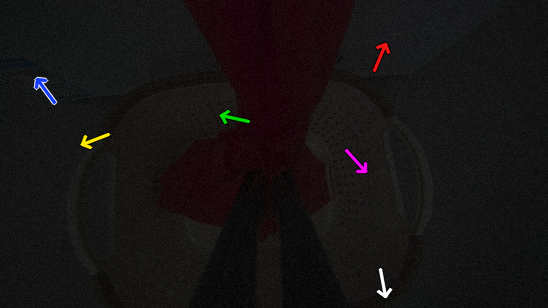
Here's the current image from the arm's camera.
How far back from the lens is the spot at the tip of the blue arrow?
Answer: 259mm.
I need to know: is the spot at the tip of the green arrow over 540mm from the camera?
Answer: No.
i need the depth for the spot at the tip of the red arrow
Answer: 260mm.
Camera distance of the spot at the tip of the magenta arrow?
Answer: 270mm.
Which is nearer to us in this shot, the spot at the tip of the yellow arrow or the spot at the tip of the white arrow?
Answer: The spot at the tip of the white arrow.
